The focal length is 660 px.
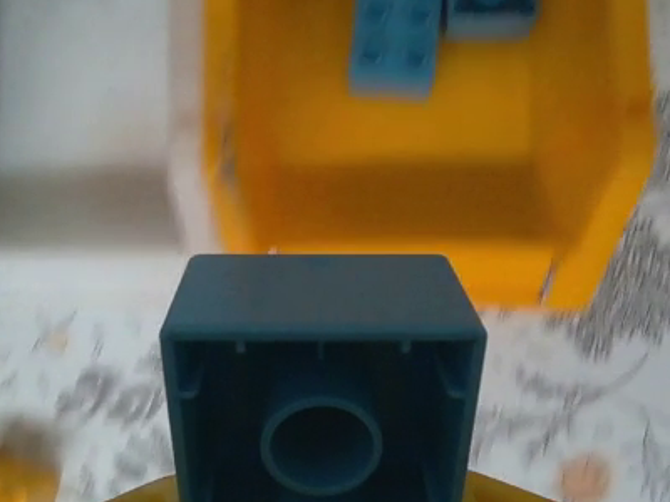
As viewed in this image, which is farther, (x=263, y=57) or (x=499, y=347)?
(x=499, y=347)

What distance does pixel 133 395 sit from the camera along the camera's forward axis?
26.8 centimetres

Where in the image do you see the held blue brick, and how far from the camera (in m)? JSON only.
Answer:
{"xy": [322, 427], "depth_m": 0.078}

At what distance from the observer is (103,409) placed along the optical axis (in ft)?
0.881

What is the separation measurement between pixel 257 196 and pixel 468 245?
2.79 inches

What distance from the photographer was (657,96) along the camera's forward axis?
10.25 inches

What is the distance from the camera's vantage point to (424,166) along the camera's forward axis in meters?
0.258

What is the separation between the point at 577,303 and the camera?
0.220 meters

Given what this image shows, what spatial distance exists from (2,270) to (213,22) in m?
0.114

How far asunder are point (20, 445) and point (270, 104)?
17.8 cm

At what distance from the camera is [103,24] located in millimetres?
270

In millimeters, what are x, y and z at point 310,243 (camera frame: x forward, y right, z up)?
(227, -9, 3)

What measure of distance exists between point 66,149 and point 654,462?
266 millimetres

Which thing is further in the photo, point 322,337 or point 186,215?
point 186,215

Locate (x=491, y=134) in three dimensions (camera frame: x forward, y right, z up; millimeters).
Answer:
(258, 61, 45)

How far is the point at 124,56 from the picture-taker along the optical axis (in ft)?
0.881

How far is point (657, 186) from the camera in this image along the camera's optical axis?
0.851 feet

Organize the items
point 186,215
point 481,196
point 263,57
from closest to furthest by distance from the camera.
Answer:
point 186,215 → point 263,57 → point 481,196
